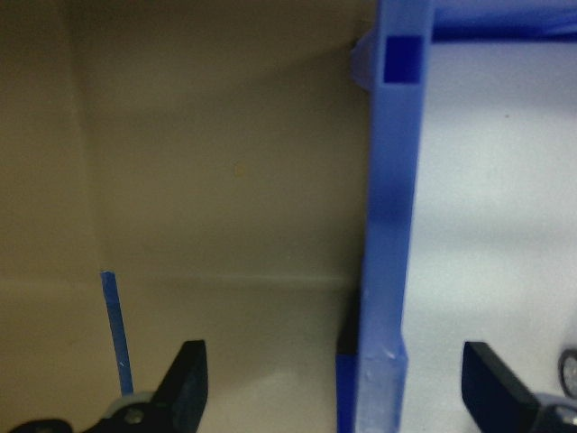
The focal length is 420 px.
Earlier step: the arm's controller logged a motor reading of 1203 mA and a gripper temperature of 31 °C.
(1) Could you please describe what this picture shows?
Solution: A close view from a gripper, with dark fingers at the bottom edge, shows a long blue bar running between a brownish tan area with a thin blue strip and a pale whitish surface.
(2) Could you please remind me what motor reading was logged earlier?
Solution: 1203 mA
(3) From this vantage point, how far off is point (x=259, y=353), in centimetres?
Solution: Roughly 27.8 centimetres
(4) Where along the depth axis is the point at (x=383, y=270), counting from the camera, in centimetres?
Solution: Roughly 11.4 centimetres
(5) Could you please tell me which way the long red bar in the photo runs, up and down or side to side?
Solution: Up and down, but it's blue.
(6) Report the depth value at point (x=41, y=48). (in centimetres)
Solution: Roughly 23.3 centimetres
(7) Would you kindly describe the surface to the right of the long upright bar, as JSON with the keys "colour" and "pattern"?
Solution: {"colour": "whitish grey", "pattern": "mostly plain"}
